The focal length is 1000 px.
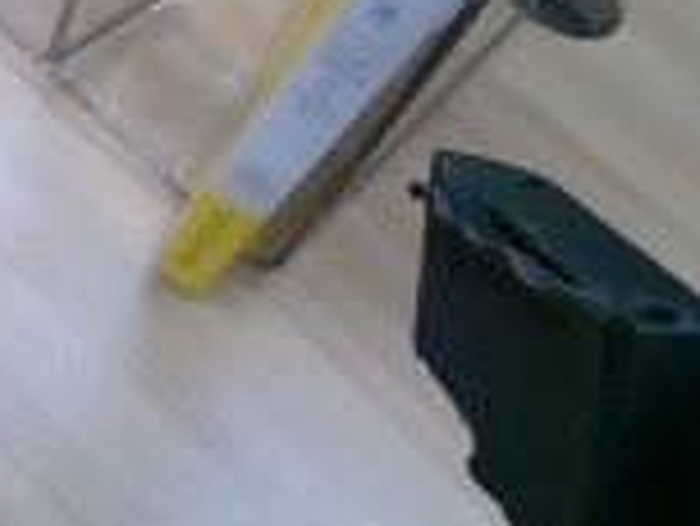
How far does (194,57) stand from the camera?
278mm

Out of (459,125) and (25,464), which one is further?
(459,125)

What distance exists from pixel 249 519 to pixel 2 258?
3.17 inches

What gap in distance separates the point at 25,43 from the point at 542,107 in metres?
0.162

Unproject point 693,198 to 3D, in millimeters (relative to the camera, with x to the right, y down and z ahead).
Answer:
(100, -21, 333)

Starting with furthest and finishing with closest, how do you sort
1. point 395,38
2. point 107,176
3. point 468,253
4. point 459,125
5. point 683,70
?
point 683,70, point 459,125, point 107,176, point 395,38, point 468,253

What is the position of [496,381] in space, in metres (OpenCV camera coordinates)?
(0.012, 0.010, 0.092)

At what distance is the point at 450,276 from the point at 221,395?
0.142m

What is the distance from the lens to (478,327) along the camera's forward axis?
9.5cm

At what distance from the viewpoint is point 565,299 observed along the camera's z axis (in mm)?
82

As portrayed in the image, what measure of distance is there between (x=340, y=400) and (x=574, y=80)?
15.1 cm

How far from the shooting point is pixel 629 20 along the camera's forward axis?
0.369 m

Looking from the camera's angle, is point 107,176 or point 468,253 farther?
point 107,176

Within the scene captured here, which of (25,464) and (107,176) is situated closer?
(25,464)

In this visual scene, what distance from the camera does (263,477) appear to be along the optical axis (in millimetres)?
227

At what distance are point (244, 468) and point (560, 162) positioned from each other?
0.146m

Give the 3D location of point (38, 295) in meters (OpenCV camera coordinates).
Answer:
(-0.072, 0.008, 0.225)

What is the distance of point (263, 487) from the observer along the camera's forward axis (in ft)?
0.744

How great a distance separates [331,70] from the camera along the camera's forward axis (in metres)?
0.171

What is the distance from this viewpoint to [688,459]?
0.081 m

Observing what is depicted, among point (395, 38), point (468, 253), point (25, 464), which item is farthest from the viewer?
point (25, 464)

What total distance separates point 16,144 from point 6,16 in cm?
4.4

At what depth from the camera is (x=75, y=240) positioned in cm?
23.6
